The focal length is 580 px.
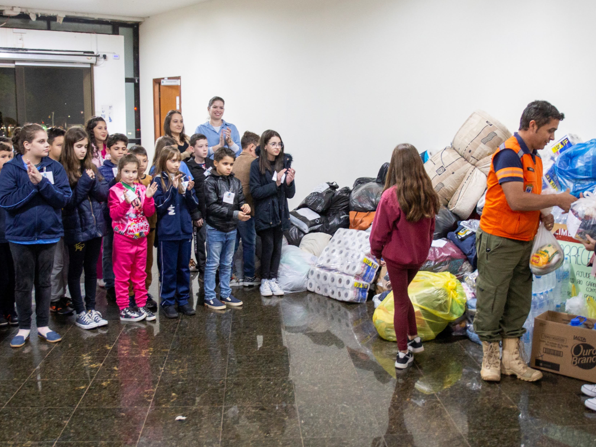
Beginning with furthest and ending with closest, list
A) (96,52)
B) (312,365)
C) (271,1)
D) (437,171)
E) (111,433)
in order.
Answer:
1. (96,52)
2. (271,1)
3. (437,171)
4. (312,365)
5. (111,433)

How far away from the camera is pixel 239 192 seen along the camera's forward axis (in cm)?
482

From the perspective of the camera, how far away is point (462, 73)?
5583 millimetres

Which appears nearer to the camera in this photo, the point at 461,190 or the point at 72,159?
the point at 72,159

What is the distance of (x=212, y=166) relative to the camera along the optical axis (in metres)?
4.96

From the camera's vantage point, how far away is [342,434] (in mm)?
2851

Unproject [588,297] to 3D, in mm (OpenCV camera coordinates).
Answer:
(1973, 504, 3910)

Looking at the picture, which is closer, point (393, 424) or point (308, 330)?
point (393, 424)

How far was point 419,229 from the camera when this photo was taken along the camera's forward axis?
345 centimetres

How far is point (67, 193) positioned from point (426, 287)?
2.54 metres

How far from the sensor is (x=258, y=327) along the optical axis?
172 inches

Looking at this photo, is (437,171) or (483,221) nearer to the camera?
(483,221)

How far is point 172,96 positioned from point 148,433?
835 centimetres

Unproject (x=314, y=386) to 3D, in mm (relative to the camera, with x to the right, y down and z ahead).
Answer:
(94, 947, 3386)

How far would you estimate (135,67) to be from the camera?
434 inches

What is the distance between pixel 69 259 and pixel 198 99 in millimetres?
5664

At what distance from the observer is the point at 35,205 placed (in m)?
3.83

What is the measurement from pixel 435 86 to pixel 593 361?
3360mm

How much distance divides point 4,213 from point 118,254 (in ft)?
2.72

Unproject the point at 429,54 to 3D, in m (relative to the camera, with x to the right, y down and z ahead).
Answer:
(1.34, -1.73, 5.89)

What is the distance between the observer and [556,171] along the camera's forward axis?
451cm

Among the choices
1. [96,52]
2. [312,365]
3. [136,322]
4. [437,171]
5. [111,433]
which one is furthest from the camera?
[96,52]

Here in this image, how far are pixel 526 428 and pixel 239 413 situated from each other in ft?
4.78
